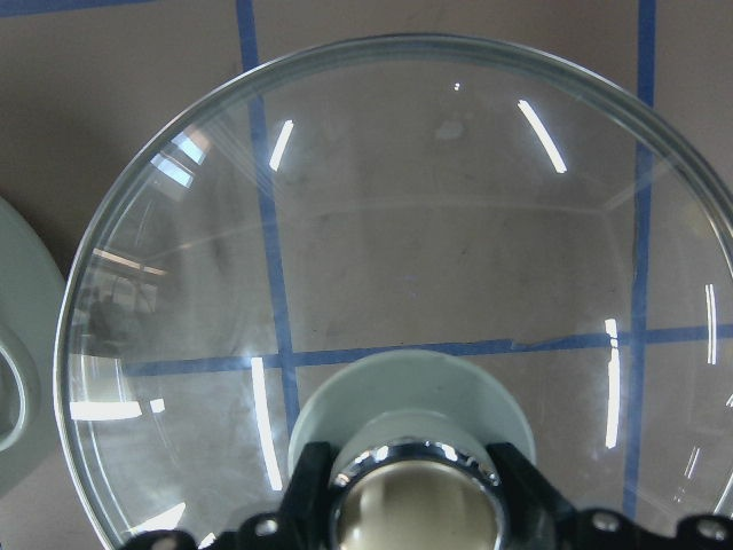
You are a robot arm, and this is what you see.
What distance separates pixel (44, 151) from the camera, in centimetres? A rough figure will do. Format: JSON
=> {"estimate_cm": 33}
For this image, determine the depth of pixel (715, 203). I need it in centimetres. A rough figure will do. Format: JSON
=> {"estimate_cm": 18}
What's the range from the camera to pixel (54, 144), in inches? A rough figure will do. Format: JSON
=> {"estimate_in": 13}
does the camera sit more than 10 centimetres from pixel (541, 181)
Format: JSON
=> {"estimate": true}
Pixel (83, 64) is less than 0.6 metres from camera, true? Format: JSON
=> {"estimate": true}
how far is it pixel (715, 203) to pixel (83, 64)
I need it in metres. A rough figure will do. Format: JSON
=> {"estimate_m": 0.34}
